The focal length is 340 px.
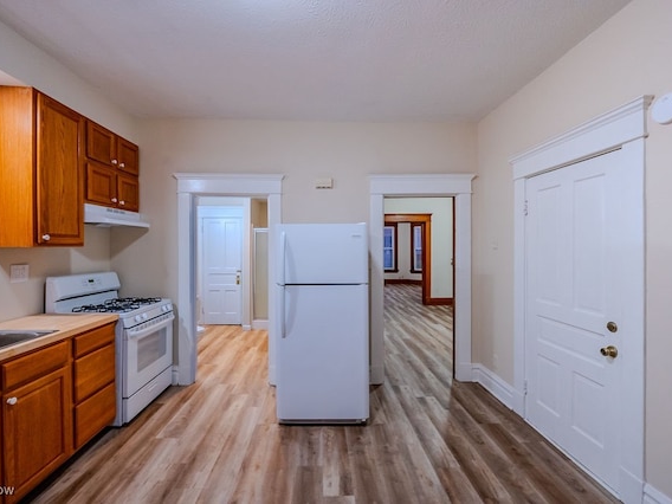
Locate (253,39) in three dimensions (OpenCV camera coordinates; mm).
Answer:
(-519, -1335, 2150)

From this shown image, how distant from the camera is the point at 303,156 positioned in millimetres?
3557

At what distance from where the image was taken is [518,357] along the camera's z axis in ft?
9.52

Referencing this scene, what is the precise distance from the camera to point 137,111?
328cm

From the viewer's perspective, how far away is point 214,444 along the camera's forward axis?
2.44 metres

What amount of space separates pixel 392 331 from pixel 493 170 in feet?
10.8

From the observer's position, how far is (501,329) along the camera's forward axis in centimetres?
324

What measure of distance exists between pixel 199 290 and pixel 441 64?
5055 mm

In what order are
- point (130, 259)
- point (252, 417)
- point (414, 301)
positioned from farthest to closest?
1. point (414, 301)
2. point (130, 259)
3. point (252, 417)

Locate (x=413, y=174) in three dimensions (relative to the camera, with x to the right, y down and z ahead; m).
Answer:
(0.80, -0.81, 3.60)

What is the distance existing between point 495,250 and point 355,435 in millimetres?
2103

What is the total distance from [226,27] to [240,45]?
0.19 m

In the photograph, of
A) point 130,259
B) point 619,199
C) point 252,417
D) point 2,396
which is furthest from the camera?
point 130,259

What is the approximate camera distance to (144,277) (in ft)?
11.3

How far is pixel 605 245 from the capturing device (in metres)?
2.07

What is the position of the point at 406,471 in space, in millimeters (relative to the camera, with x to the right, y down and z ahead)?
(441, 1383, 2180)

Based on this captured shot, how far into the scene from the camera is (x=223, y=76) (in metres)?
2.61

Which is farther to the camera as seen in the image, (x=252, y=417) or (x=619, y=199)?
(x=252, y=417)

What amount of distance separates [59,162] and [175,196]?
3.80 ft

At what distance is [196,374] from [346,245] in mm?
2351

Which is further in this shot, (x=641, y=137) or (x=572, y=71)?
(x=572, y=71)

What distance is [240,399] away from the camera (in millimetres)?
3168

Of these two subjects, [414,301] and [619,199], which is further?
[414,301]
